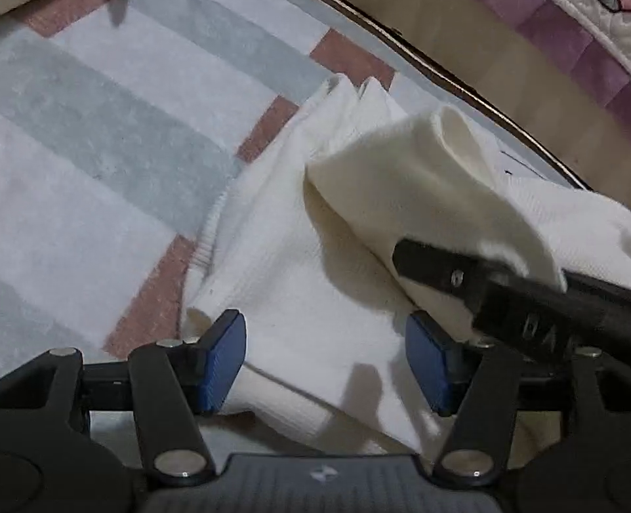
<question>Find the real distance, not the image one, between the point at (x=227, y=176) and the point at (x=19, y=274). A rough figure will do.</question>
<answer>roughly 12 cm</answer>
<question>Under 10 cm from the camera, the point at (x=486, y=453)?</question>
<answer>yes</answer>
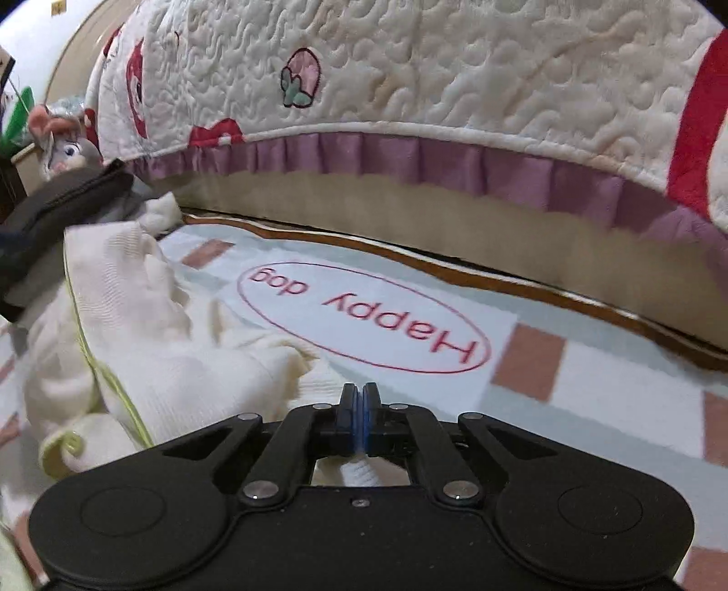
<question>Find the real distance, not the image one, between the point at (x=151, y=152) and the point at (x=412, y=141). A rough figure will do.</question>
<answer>roughly 54 cm</answer>
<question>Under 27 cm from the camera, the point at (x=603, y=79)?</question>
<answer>yes</answer>
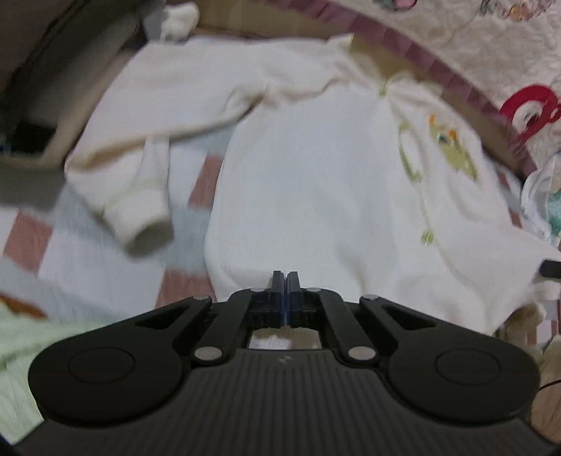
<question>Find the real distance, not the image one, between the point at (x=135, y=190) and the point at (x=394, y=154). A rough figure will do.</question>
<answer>roughly 30 cm</answer>
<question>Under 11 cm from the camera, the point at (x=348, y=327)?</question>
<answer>yes</answer>
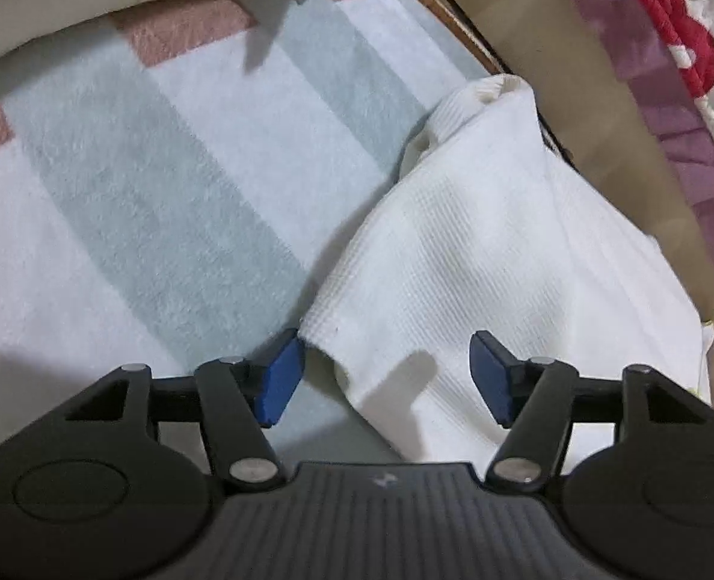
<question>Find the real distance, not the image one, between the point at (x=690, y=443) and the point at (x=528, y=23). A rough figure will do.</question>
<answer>roughly 34 cm</answer>
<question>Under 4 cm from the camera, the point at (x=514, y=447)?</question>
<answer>no</answer>
